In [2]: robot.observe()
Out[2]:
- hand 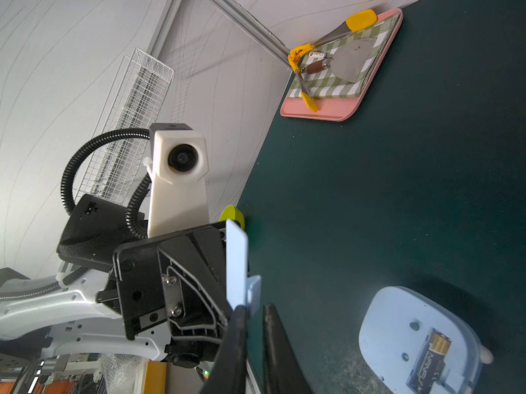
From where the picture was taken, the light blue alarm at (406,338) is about 235 mm away.
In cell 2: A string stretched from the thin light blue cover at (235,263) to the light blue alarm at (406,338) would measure 235 mm.
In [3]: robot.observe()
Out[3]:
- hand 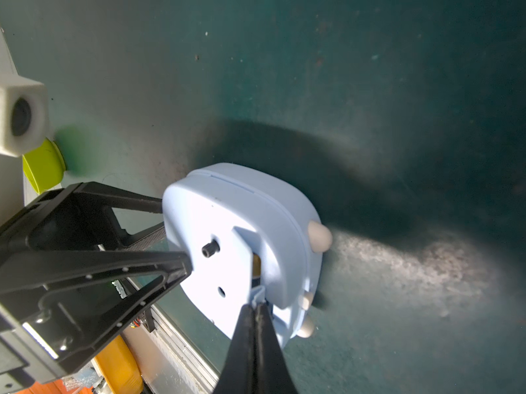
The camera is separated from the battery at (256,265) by 97 mm.
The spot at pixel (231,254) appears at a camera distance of 103 mm.
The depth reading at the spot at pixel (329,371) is 152 mm.
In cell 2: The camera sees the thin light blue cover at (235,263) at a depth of 92 mm.
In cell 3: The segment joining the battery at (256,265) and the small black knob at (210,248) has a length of 26 mm.
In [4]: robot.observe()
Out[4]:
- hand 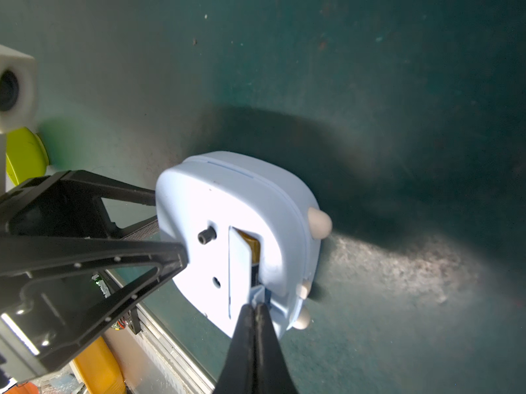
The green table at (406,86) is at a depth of 83 mm.
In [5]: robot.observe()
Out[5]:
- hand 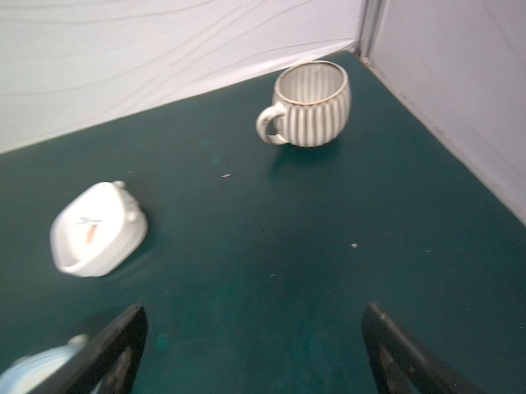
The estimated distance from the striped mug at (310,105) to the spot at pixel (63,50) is 440 mm.
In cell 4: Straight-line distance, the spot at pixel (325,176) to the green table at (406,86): 44 mm.
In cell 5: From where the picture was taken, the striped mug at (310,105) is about 277 mm away.
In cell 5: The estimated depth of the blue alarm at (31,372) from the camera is 184 mm.
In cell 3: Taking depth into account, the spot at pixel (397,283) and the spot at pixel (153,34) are 199 mm apart.
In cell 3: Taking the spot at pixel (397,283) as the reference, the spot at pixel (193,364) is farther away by 207 mm.
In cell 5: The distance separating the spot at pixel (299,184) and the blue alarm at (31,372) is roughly 326 mm.
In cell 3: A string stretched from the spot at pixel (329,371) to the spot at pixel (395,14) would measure 182 mm.
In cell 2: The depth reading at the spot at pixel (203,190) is 162 mm.
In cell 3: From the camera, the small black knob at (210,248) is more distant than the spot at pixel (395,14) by 31 mm.
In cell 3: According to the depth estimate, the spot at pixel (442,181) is 83 mm from the camera.
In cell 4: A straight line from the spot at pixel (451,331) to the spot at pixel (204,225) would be 117 mm long.
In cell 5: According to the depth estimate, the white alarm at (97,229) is 261 mm from the camera.
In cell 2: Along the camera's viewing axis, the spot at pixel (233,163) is 727 mm out.
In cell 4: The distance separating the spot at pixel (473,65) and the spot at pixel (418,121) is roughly 19 mm.
